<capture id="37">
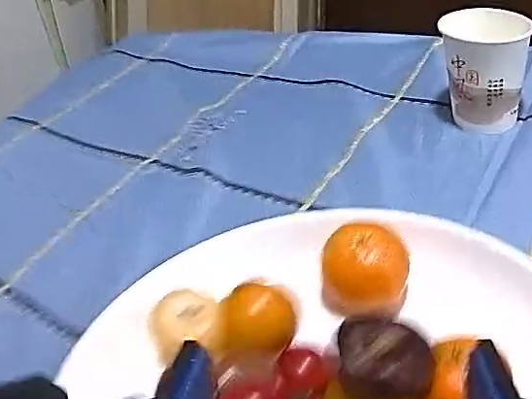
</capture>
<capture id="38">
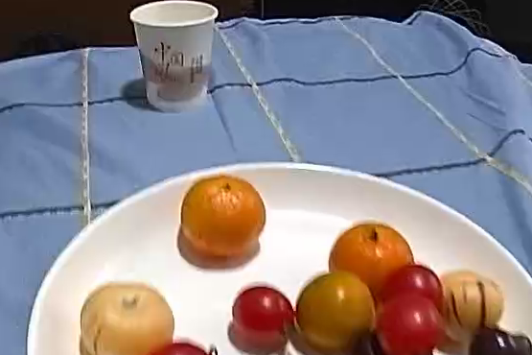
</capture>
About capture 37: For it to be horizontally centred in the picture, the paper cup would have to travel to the left.
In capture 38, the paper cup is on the left.
